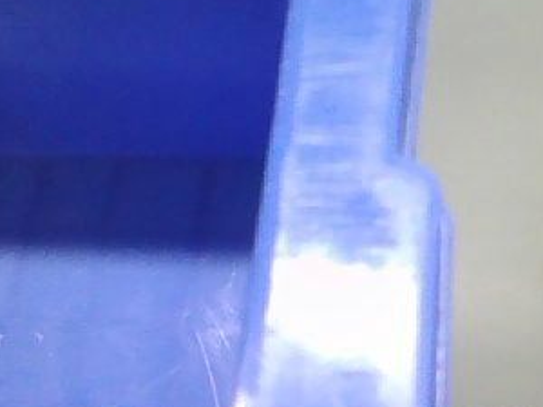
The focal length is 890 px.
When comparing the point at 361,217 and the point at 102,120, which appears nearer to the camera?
the point at 361,217

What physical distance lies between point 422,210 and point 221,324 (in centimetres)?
18.6

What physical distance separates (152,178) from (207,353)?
8.0 cm

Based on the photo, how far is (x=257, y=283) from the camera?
0.103 meters

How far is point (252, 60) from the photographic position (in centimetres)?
24.1

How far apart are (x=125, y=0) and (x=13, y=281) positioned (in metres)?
0.105

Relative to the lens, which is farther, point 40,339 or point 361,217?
point 40,339

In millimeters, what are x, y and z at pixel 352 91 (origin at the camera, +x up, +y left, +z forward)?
(14, -10, 113)

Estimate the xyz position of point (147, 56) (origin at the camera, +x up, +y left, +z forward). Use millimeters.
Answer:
(39, 33, 246)

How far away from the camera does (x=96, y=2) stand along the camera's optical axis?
240mm

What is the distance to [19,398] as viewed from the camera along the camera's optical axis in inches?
11.24

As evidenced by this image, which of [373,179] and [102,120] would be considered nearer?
[373,179]

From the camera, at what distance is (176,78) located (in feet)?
0.799

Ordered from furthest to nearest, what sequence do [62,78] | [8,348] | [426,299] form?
1. [8,348]
2. [62,78]
3. [426,299]

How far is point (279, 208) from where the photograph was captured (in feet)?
0.351

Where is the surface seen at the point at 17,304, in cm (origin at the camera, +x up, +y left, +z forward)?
(-3.3, 8.2, 29.5)

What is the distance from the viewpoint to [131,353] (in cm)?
28.2

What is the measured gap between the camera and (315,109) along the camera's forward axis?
113mm

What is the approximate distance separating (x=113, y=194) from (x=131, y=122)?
0.063m

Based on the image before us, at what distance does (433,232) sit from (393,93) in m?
0.020

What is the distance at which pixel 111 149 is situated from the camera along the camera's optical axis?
0.302m

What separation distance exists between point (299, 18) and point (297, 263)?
3.0 cm

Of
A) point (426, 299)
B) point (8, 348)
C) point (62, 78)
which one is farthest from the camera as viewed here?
point (8, 348)
